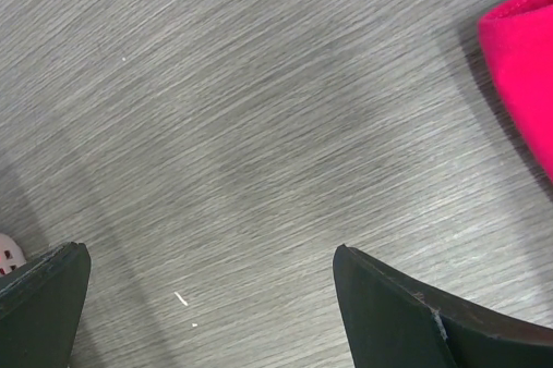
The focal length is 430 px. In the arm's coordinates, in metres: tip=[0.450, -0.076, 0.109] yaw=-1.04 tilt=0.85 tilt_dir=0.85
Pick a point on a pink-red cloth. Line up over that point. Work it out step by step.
Pink-red cloth: at (523, 35)
Where the gripper would land: (267, 221)
Error right in the image ≈ 0.107 m
Error up in the image ≈ 0.082 m
Image right, in the arm's axes = (cos(yaw), sin(yaw)) = (cos(-1.04), sin(-1.04)) = (0.506, -0.862)
Image up, in the arm's axes = (-sin(yaw), cos(yaw)) = (0.862, 0.506)
Move = error right × image right + error up × image up = 0.107 × (0.506, -0.862) + 0.082 × (0.862, 0.506) = (0.125, -0.051) m
New position = tip + move = (0.450, -0.076) + (0.125, -0.051) = (0.575, -0.127) m
Length of the move = √(0.125² + (-0.051)²) = 0.135 m
Lined up before the move (within 0.02 m)? 0.135 ≥ 0.02, so no
